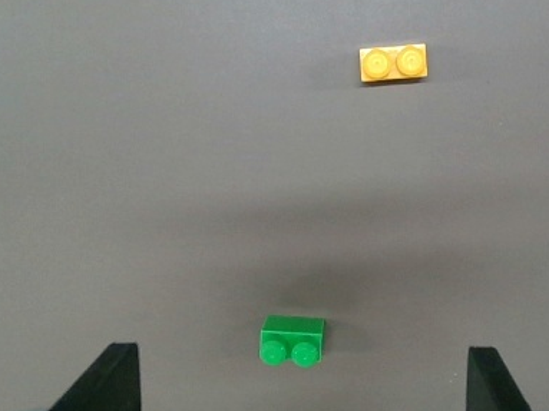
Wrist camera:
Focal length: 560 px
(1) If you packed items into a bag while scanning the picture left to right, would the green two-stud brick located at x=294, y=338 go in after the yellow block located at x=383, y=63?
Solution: No
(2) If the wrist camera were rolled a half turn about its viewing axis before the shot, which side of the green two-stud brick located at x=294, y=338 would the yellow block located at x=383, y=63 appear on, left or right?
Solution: Left
